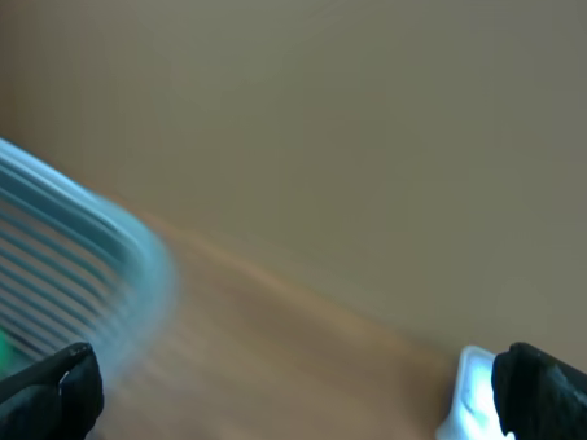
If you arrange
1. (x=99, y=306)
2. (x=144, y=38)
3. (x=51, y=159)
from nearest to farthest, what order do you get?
(x=99, y=306), (x=144, y=38), (x=51, y=159)

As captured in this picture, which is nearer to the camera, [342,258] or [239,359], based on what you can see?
[239,359]

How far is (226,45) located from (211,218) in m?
0.275

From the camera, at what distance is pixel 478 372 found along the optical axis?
1.880ft

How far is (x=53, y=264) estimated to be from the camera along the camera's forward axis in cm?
34.3

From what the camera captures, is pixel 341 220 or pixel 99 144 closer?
pixel 341 220

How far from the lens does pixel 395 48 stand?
17.36 inches

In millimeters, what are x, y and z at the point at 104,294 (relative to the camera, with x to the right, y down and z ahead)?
(-148, 58, 332)

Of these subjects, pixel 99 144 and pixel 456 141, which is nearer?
pixel 456 141

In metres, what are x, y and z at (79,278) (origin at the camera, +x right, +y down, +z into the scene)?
(-0.170, 0.047, 0.338)

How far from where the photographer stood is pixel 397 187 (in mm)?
538

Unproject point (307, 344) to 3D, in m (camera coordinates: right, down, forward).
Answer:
(0.021, 0.185, 0.623)

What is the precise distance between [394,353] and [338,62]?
44.5 centimetres

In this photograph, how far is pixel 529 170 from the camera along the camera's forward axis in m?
0.469

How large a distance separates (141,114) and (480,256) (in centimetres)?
51.0

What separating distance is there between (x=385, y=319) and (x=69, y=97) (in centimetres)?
59.5

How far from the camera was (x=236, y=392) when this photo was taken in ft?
1.770

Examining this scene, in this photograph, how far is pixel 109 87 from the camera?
0.595m

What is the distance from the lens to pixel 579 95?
0.407 metres

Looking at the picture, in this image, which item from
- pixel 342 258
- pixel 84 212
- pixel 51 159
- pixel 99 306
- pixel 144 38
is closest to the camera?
pixel 84 212

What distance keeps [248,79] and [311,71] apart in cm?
8.4

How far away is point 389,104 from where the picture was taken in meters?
0.480

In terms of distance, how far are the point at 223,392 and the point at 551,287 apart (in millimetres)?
450
